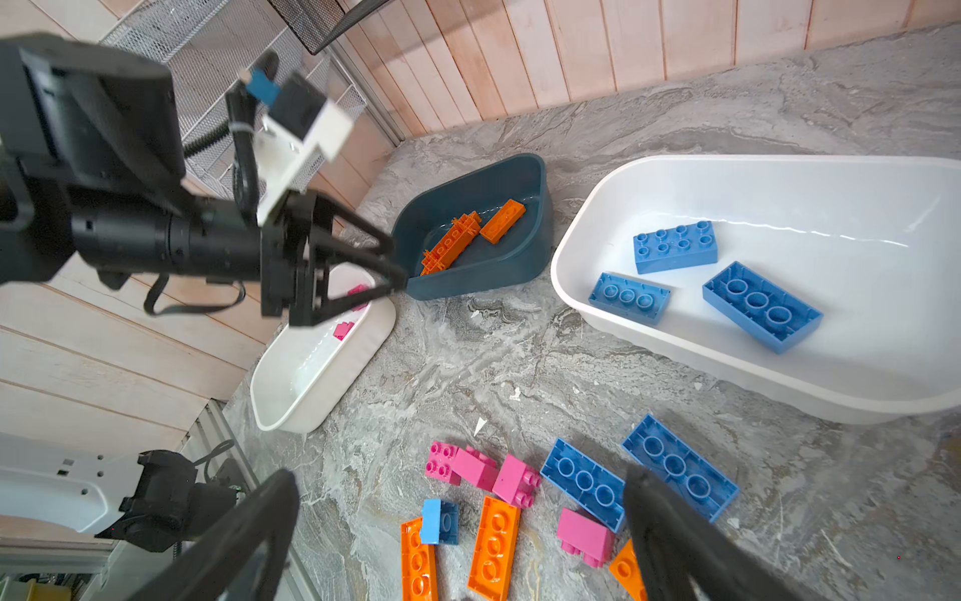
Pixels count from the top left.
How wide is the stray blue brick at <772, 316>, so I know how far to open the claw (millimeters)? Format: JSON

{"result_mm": 41}

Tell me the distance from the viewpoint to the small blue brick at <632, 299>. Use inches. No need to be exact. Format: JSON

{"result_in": 12}

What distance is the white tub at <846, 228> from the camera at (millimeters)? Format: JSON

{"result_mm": 253}

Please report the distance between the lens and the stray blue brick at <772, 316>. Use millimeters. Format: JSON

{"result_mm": 249}

